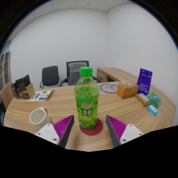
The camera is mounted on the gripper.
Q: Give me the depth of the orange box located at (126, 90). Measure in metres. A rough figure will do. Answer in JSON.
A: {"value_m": 0.36}
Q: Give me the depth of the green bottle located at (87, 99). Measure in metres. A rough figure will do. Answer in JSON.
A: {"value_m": 0.16}
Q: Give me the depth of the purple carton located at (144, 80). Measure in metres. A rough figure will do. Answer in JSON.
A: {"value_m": 0.38}
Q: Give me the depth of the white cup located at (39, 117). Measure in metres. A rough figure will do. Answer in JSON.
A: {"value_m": 0.19}
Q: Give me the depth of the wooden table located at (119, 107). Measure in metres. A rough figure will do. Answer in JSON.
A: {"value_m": 0.32}
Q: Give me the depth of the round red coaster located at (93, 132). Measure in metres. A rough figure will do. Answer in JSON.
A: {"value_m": 0.20}
